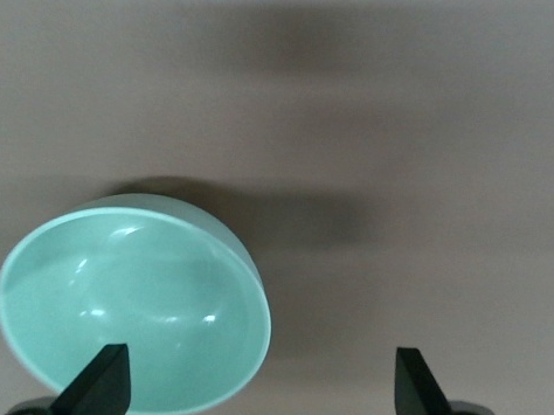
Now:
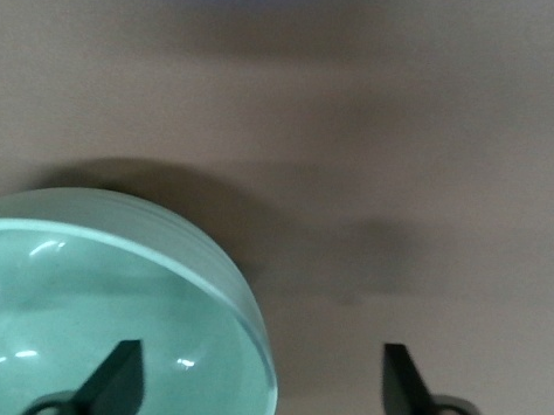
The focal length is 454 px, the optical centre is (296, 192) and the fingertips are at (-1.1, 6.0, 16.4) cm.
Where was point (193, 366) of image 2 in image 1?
[213, 324]
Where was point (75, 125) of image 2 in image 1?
[138, 154]
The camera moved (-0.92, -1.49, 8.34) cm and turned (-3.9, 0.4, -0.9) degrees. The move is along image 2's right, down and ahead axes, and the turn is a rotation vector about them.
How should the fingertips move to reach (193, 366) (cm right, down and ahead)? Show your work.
Same point in image 1: (213, 324)
Lens distortion: small
Without the rotation = (213, 324) rotated by (3.9, -0.4, 0.9) degrees = (209, 290)
Shift in y = 290 - 366 = -76 px
Pixels from centre = 290 - 192 = 98 px
Depth = (focal length * move down - pixels from centre * move ahead) / shift = (454 * (-1.49) - 98 * 8.34) / (-76) = (-676.46 - 817.32) / (-76) = -1493.78 / (-76) = 19.7 cm
Right of the camera = (x - centre x) * depth / focal length = (193 - 296) * 19.7 / 454 = -4.5 cm
Down from the camera = (y - centre y) * depth / focal length = (366 - 192) * 19.7 / 454 = 7.6 cm
Offset = (right, down, depth) - fingertips = (-4.5, 7.6, 19.7) - (-1.1, 6.0, 16.4) = (-3.4, 1.6, 3.3) cm
Between the fingers? no
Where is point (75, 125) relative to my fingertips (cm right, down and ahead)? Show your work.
Same point in image 1: (138, 154)
Lens distortion: small
Without the rotation = (138, 154) rotated by (3.9, -0.4, 0.9) degrees = (134, 120)
Shift in x = 134 - 75 = 59 px
Pixels from centre = 134 - 296 = -162 px
Depth = (focal length * move right - pixels from centre * move ahead) / shift = (454 * (-0.92) - (-162) * 8.34) / 59 = (-417.68 - (-1351.08)) / 59 = 933.4 / 59 = 15.8 cm
Right of the camera = (x - centre x) * depth / focal length = (75 - 296) * 15.8 / 454 = -7.7 cm
Down from the camera = (y - centre y) * depth / focal length = (125 - 192) * 15.8 / 454 = -2.3 cm
Offset = (right, down, depth) - fingertips = (-7.7, -2.3, 15.8) - (-1.1, 6.0, 16.4) = (-6.6, -8.3, -0.6) cm
Between the fingers? no
